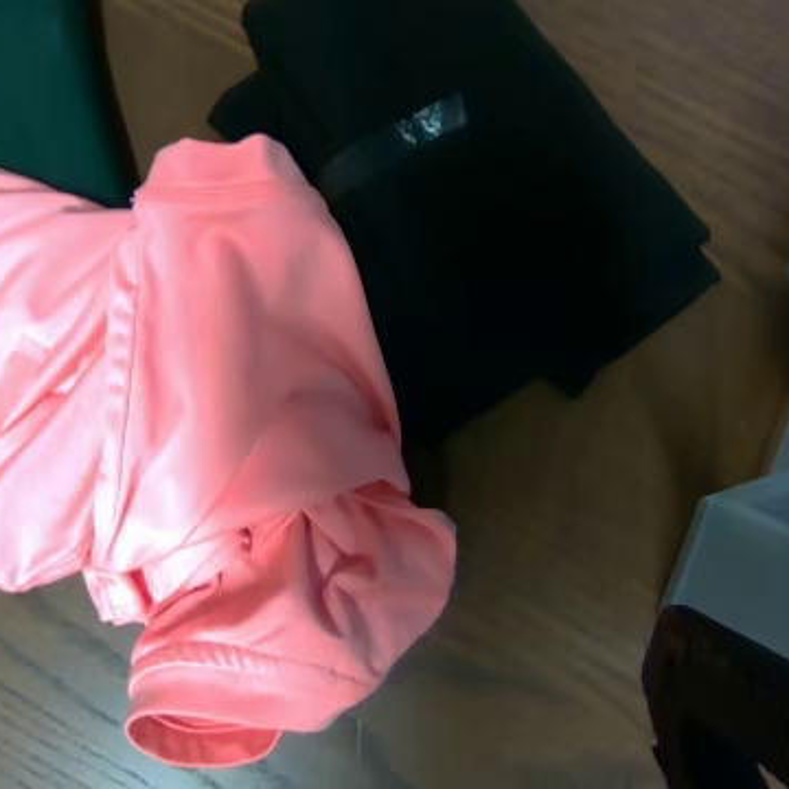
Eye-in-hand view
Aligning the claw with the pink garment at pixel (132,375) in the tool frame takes 4.9 centimeters left and 2.1 centimeters down.
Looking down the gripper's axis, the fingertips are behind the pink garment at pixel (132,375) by 13.3 centimeters.
